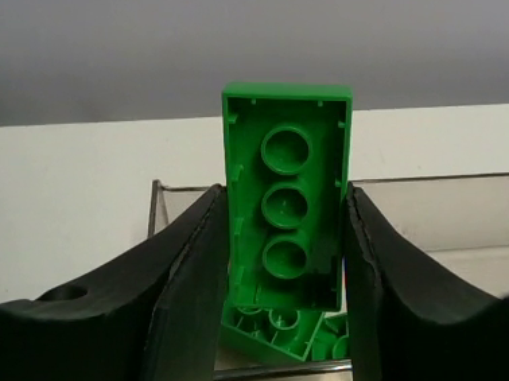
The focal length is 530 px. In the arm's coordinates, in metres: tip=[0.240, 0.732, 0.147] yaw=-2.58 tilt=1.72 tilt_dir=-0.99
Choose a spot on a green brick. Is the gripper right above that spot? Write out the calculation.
Green brick: pixel (286, 193)
Going straight down, the gripper lands at: (287, 200)
Offset right in the picture ~ -0.001 m
Offset up in the picture ~ -0.007 m
Picture right, in the arm's axes = (cos(yaw), sin(yaw)) = (cos(-2.58), sin(-2.58)) = (-0.846, -0.533)
Picture up, in the arm's axes = (-sin(yaw), cos(yaw)) = (0.533, -0.846)
Move = offset right * picture right + offset up * picture up = -0.001 * (-0.846, -0.533) + (-0.007) * (0.533, -0.846) = (-0.003, 0.006) m
New position = tip + move = (0.240, 0.732) + (-0.003, 0.006) = (0.237, 0.738) m
Distance to move = sqrt((-0.003)**2 + 0.006**2) = 0.007 m
Lined up (within 0.02 m)? 0.007 < 0.02, so yes
